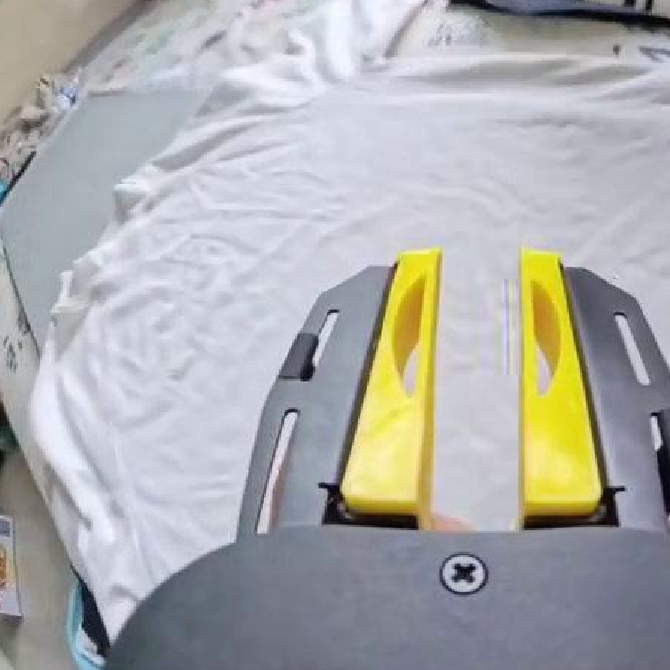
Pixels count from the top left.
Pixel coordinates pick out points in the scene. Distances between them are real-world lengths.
dist the spot at pixel (608, 236) to the spot at pixel (127, 78): 1745 millimeters
dist the spot at pixel (149, 461) to the spot at pixel (443, 64): 641 millimeters
dist the spot at pixel (182, 223) to the spot at pixel (187, 491): 392 millimeters
the spot at pixel (182, 223) range from camera: 639 millimeters
the spot at pixel (443, 64)/the spot at pixel (127, 78) closer to camera: The spot at pixel (443, 64)
depth at the spot at pixel (187, 491): 444 millimeters
foreground pick, the spot at pixel (608, 236) vs the spot at pixel (215, 429): The spot at pixel (608, 236)
